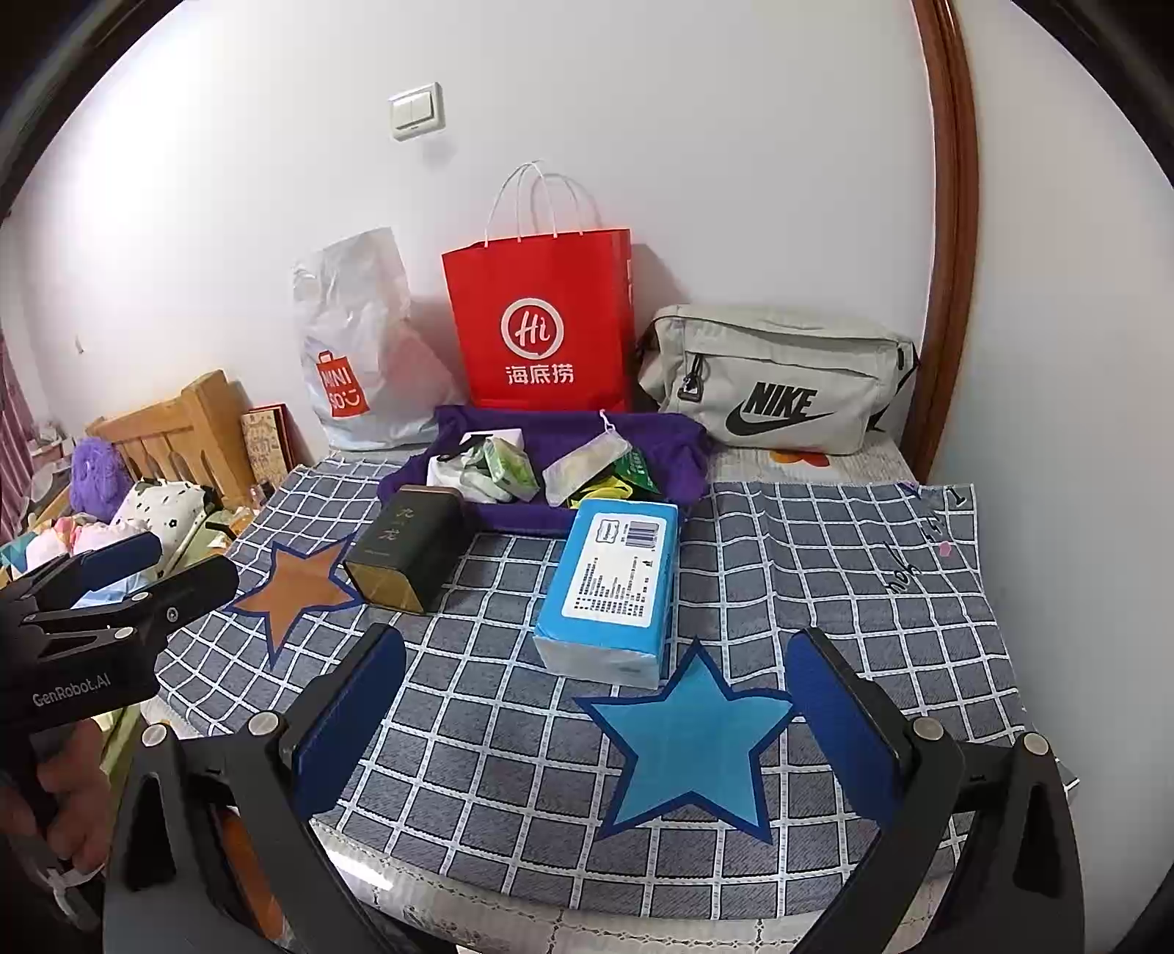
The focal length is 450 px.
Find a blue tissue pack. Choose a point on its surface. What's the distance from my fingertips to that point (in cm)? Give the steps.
Where the fingertips would meet: pixel (600, 624), depth ≈ 12.9 cm
Blue tissue pack: pixel (601, 624), depth ≈ 30.7 cm
Ahead = object depth - fingertip depth = 30.7 - 12.9 = 17.8 cm
Right of the fingertips ≈ 0.2 cm
Down from the fingertips ≈ 5.0 cm
Distance = √(ahead² + right² + down²) = √(17.8² + 0.2² + 5.0²) = 18.5 cm
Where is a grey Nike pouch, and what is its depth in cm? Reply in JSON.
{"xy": [776, 379], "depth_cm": 51.4}
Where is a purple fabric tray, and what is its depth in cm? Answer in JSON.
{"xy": [674, 445], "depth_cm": 53.9}
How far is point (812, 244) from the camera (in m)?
0.522
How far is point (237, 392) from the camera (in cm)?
82.3
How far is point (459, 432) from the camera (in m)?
0.616
